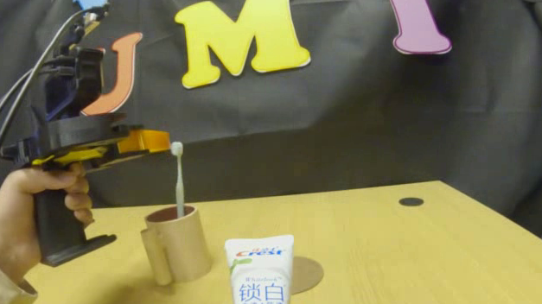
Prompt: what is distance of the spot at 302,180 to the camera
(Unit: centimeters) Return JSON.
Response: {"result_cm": 69.3}

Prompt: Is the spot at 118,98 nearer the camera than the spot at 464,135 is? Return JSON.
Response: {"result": false}

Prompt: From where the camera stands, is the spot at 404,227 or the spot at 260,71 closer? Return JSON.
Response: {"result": "spot at 404,227"}

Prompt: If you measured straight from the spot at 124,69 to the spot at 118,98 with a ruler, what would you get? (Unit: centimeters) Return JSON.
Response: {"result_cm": 11.3}

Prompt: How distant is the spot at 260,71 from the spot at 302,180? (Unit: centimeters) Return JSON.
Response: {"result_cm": 33.2}

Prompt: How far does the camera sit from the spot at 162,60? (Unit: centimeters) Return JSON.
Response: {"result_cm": 73.6}

